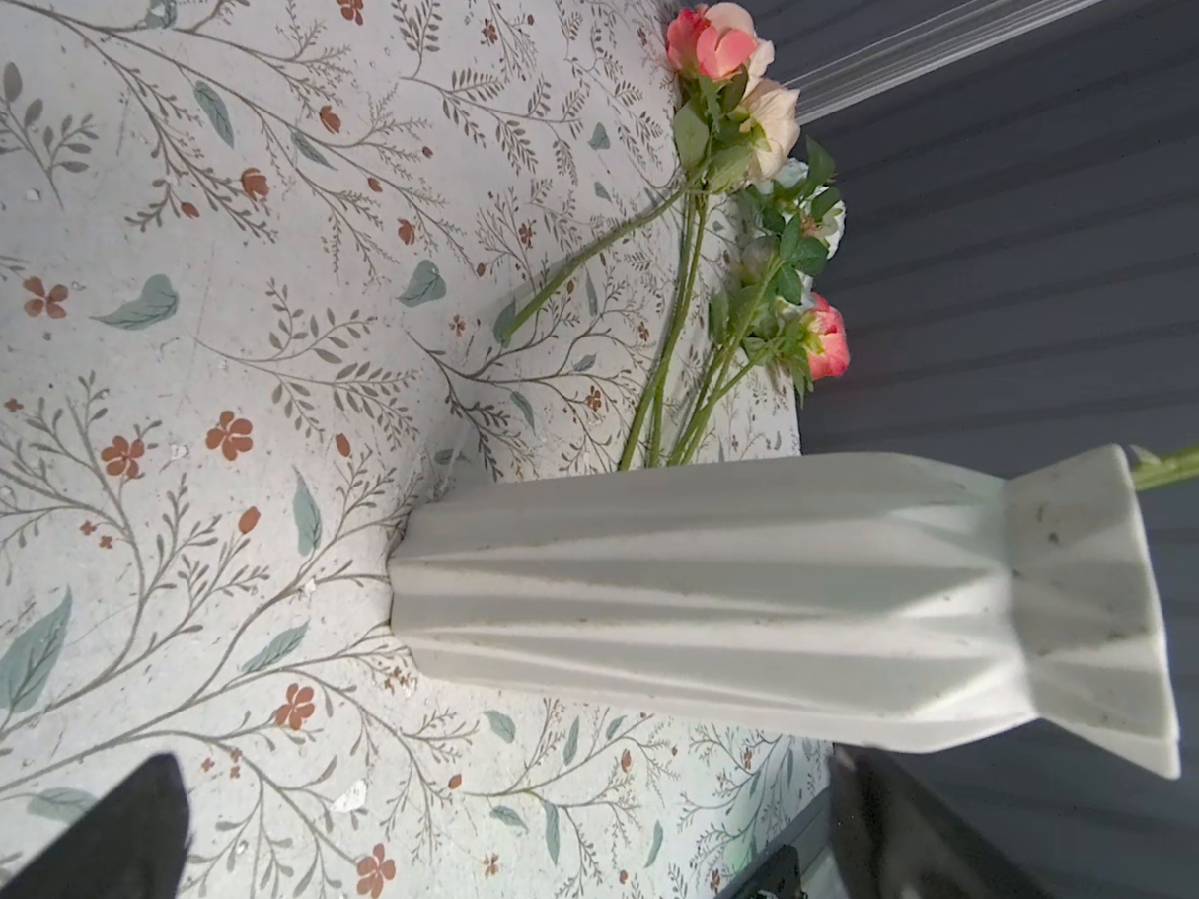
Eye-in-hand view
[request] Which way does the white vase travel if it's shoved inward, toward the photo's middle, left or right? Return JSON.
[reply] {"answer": "left"}
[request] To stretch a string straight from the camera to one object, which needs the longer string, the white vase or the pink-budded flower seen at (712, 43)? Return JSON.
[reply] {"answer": "the pink-budded flower"}
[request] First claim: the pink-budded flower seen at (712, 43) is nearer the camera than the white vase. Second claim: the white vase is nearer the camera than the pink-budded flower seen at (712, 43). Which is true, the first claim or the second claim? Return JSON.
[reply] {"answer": "the second claim"}
